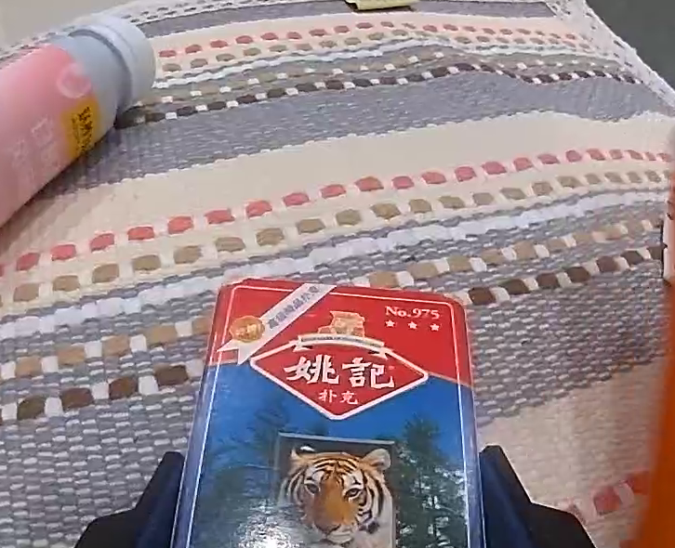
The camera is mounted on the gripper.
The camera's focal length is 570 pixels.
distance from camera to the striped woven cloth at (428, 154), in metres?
0.215 m
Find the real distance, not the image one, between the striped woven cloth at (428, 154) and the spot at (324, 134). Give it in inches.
1.6 in
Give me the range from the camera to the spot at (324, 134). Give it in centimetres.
21.8 cm
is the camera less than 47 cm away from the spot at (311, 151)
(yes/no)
Yes
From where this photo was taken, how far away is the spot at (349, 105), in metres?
0.234 m
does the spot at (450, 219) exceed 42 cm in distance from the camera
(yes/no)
No
